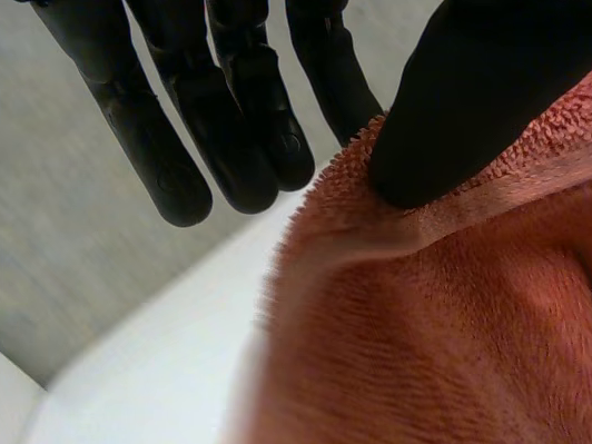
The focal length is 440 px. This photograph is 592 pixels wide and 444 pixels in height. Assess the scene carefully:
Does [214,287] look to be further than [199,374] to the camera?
Yes

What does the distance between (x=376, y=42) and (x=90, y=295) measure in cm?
54.0

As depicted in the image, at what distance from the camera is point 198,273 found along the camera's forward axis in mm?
593

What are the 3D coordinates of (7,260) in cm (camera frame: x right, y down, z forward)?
(-37.0, 5.0, 55.8)

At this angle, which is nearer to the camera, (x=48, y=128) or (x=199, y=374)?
(x=199, y=374)

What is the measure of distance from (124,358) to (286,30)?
1.535 ft

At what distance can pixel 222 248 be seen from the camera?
0.621 meters

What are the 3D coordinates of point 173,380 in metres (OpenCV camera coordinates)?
(-0.109, 0.140, 0.388)

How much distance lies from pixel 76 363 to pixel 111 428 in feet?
0.830

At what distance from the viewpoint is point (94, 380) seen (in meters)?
0.502

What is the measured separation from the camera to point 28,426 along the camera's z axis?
503mm

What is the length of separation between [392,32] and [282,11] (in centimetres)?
16.8

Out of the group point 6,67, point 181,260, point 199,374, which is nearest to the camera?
point 199,374

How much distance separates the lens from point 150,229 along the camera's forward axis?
23.64 inches

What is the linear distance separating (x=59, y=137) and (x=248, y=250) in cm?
27.7

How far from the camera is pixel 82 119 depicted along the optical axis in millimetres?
547

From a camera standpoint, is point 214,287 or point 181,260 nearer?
point 214,287

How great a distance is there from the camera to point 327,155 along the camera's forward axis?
65.3 centimetres

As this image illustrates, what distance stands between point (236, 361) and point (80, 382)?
28.3 cm

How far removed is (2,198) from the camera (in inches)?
21.30

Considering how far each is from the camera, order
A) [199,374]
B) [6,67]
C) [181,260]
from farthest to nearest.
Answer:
1. [181,260]
2. [6,67]
3. [199,374]

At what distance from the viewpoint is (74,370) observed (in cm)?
57.8

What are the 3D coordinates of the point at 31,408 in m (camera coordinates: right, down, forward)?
(-0.322, 0.228, 0.532)
